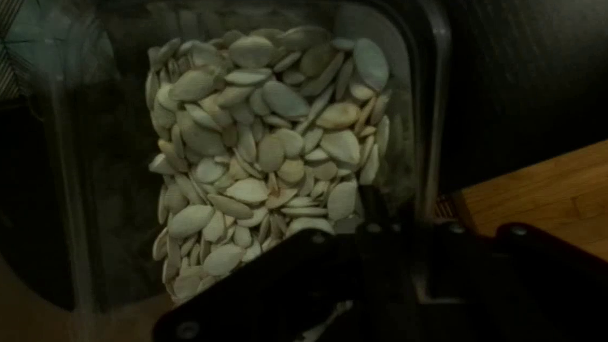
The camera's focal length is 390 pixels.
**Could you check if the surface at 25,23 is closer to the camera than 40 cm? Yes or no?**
Yes.

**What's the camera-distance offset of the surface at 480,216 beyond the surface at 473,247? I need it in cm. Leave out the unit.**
90.4

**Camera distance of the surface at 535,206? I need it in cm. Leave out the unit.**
96.5

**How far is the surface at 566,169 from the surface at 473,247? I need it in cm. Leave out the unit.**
97.3

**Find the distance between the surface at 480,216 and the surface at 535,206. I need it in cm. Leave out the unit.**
12.8

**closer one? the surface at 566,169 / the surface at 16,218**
surface at 16,218

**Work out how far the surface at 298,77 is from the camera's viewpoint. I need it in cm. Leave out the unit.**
17.8

